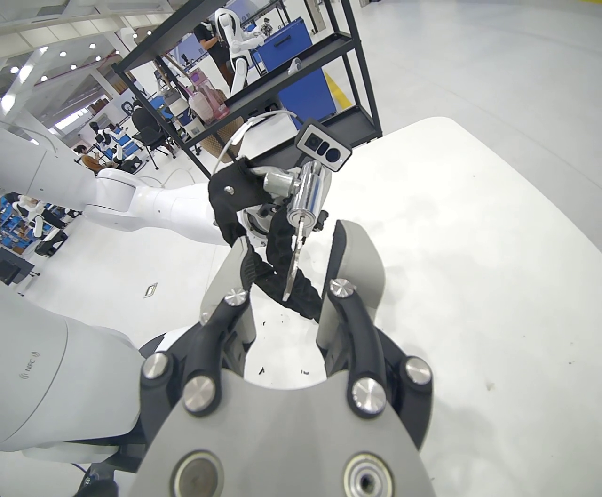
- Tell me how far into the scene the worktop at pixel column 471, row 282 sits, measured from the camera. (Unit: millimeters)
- 269 millimeters.
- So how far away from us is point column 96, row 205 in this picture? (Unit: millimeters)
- 389 millimeters.
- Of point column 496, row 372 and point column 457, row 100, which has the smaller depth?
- Point column 496, row 372.
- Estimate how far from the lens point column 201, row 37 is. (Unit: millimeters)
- 2591 millimeters.
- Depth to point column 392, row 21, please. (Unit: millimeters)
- 3170 millimeters.
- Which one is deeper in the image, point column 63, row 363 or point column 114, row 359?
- Point column 114, row 359.
